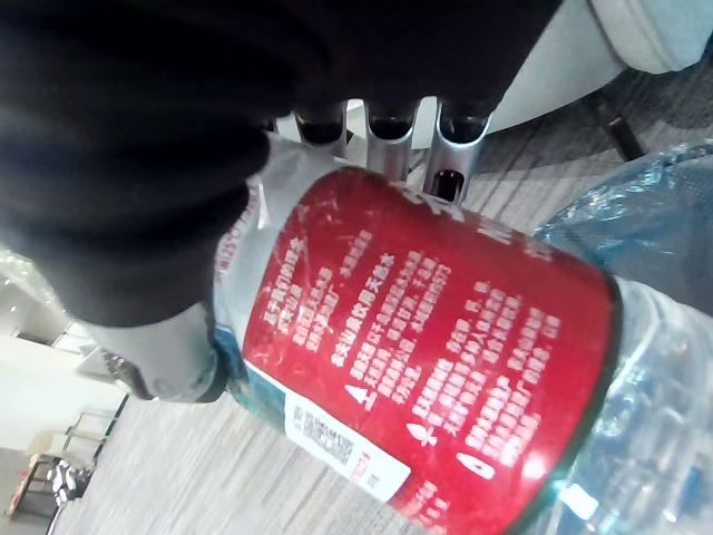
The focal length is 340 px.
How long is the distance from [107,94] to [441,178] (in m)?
0.106

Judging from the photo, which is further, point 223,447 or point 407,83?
point 223,447

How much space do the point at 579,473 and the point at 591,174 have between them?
1.708 ft

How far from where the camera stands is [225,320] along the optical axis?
81 mm

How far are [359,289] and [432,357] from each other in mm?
21

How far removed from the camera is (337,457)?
82 millimetres

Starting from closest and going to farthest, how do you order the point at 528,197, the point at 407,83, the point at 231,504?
the point at 407,83 < the point at 528,197 < the point at 231,504

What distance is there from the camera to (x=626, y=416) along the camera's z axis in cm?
6.9

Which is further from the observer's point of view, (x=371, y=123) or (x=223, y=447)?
(x=223, y=447)

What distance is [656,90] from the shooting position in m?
0.411

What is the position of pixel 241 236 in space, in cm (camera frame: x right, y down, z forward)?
(-2.6, -1.0, 8.0)

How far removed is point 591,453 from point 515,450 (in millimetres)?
15

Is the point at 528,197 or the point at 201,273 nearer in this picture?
the point at 201,273

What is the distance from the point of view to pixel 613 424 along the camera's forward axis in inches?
2.70

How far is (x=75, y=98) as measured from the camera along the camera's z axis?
38 mm

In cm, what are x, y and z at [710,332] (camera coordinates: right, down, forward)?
(8.0, 1.2, 7.3)

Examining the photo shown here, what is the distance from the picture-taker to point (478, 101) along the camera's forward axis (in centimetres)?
8.0

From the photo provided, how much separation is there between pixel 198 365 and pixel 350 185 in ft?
0.185

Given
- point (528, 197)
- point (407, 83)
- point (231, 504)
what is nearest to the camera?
point (407, 83)

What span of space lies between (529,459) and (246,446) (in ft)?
3.269

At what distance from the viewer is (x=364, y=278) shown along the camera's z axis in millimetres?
75

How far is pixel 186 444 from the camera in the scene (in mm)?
1311

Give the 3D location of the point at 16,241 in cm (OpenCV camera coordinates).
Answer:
(-4.9, -0.6, 4.8)
